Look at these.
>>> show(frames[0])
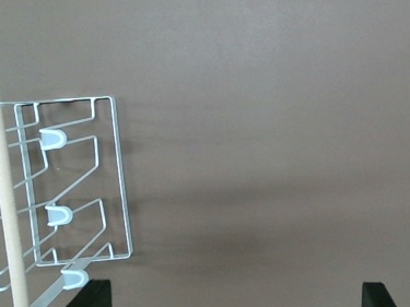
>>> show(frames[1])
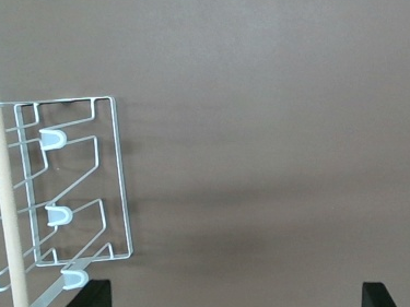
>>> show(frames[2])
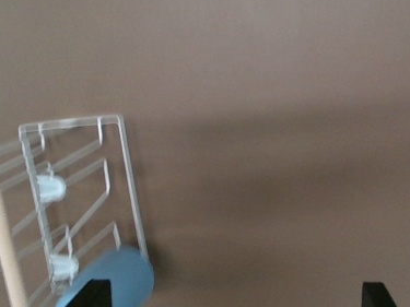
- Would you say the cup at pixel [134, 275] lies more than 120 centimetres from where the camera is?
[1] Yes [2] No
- 2
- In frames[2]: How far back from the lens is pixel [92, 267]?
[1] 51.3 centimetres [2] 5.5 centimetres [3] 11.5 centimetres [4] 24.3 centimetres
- 1
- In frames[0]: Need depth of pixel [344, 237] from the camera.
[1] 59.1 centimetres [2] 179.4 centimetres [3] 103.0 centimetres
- 1
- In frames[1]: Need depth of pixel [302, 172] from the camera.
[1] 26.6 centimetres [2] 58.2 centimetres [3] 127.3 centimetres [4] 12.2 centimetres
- 2
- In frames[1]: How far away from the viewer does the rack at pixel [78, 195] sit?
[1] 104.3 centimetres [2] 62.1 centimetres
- 2
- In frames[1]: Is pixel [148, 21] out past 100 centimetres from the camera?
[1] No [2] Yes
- 1
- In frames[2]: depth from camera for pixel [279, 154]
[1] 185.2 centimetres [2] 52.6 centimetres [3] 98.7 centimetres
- 2
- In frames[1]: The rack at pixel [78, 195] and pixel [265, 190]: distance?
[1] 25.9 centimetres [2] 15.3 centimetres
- 1
